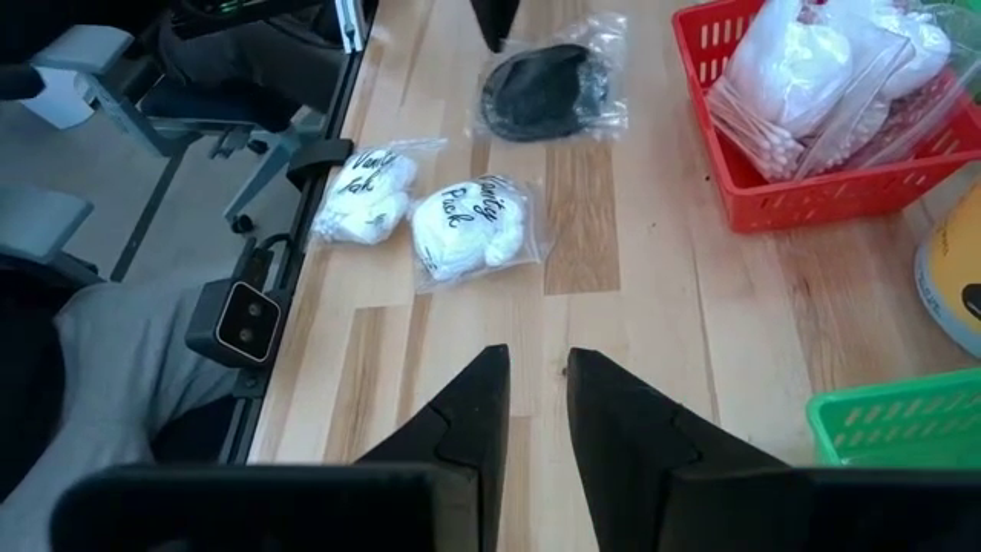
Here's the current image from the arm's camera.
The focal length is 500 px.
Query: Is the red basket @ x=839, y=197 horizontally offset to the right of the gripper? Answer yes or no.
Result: yes
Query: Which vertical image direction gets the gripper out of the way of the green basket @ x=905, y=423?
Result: up
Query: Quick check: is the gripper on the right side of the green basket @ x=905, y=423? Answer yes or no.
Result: no
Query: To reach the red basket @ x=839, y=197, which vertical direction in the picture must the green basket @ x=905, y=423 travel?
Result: up
